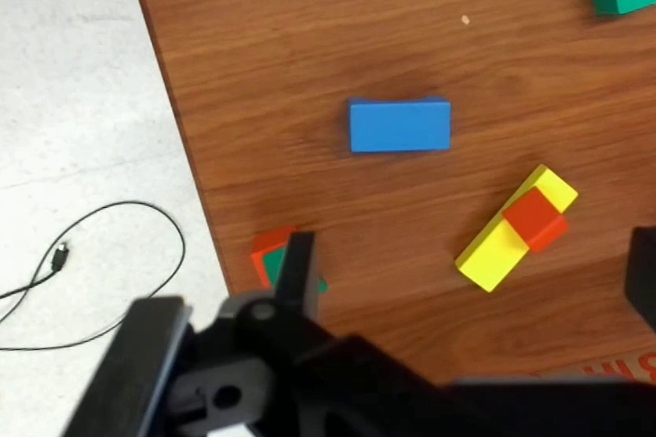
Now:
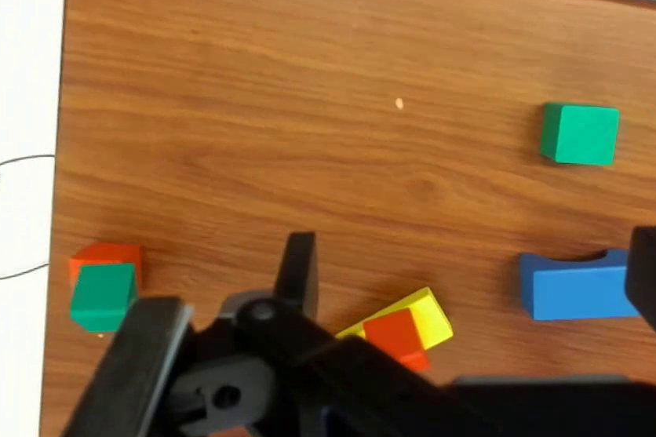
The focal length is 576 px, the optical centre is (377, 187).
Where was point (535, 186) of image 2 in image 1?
[602, 44]
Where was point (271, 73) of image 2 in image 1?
[349, 38]
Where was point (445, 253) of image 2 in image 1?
[545, 130]
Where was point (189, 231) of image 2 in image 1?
[330, 197]
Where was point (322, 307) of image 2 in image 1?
[461, 215]
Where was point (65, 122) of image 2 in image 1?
[195, 148]
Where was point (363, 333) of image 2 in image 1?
[504, 222]
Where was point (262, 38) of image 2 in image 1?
[332, 11]
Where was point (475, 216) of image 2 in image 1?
[560, 90]
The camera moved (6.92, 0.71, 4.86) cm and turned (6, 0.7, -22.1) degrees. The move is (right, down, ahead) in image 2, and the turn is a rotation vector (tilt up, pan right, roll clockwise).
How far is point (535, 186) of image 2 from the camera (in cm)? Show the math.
Same point in image 1: (602, 44)
Lens distortion: small
Without the rotation = (602, 44) rotated by (-6, -0.7, 22.1) degrees = (617, 197)
Parallax in x = 617 - 535 = 82 px
Pixels from centre = 617 - 377 = 240 px
Depth = (focal length * move right - pixels from centre * move ahead) / parallax = (576 * 6.92 - 240 * 4.86) / 82 = (3985.92 - 1166.4) / 82 = 2819.52 / 82 = 34.4 cm
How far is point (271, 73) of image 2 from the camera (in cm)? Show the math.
Same point in image 1: (349, 38)
Lens distortion: small
Without the rotation = (349, 38) rotated by (-6, -0.7, 22.1) degrees = (388, 99)
Parallax in x = 388 - 271 = 117 px
Pixels from centre = 388 - 377 = 11 px
Depth = (focal length * move right - pixels from centre * move ahead) / parallax = (576 * 6.92 - 11 * 4.86) / 117 = (3985.92 - 53.46) / 117 = 3932.46 / 117 = 33.6 cm
